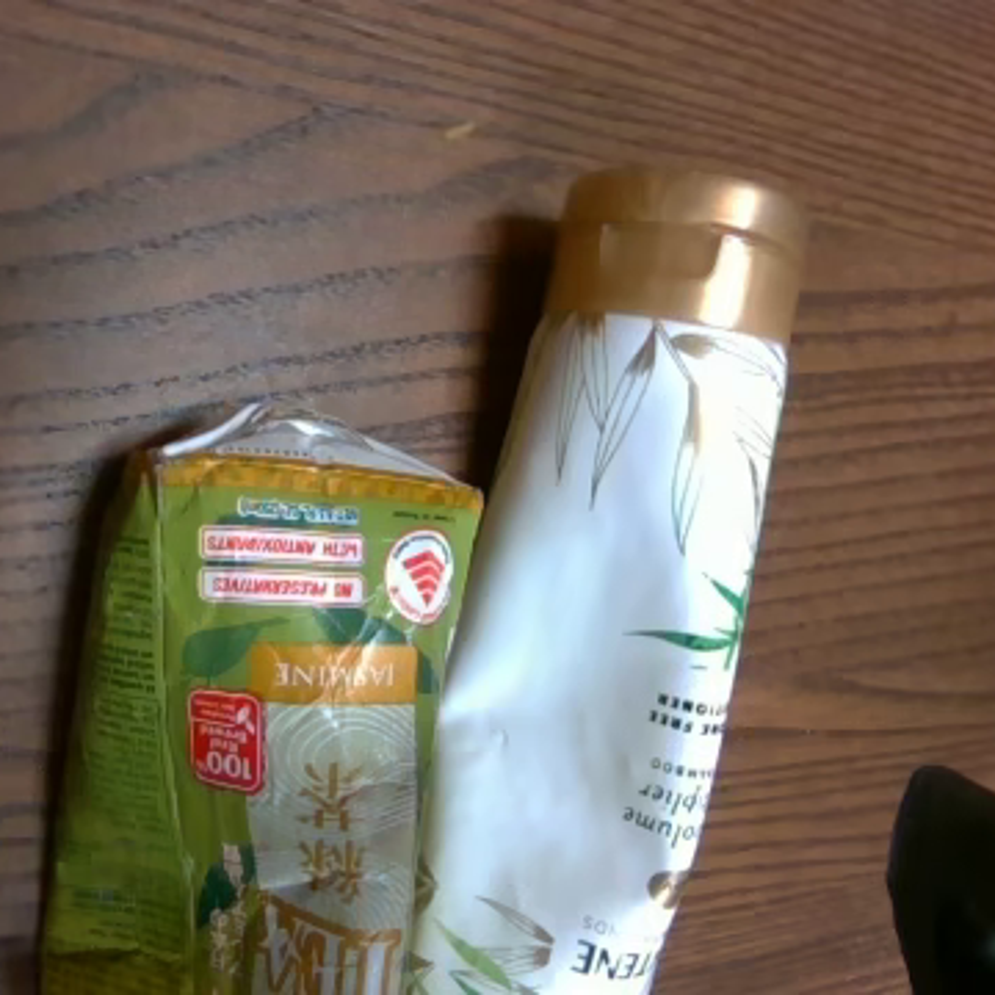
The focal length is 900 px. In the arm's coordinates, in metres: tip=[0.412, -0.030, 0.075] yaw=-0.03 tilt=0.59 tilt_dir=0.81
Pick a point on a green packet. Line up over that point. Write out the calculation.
Green packet: at (294, 537)
Where the gripper would land: (289, 724)
Error right in the image ≈ 0.001 m
Error up in the image ≈ 0.028 m
Image right, in the arm's axes = (cos(yaw), sin(yaw)) = (cos(-0.03), sin(-0.03)) = (1.000, -0.030)
Image up, in the arm's axes = (-sin(yaw), cos(yaw)) = (0.030, 1.000)
Move = error right × image right + error up × image up = 0.001 × (1.000, -0.030) + 0.028 × (0.030, 1.000) = (0.002, 0.028) m
Goal = tip + move = (0.412, -0.030) + (0.002, 0.028) = (0.414, -0.002) m
Distance to move = √(0.002² + 0.028²) = 0.028 m
Lined up to begin with (within 0.02 m)? 0.028 ≥ 0.02, so no
